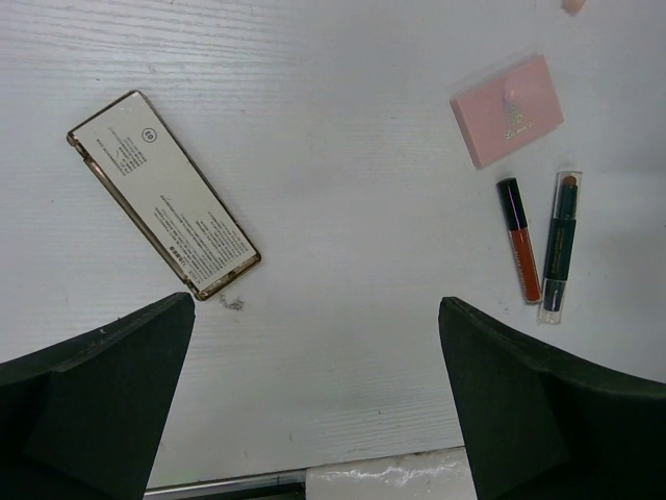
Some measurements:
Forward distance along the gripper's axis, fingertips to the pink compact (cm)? 18.2
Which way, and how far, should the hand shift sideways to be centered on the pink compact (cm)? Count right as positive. 13.5
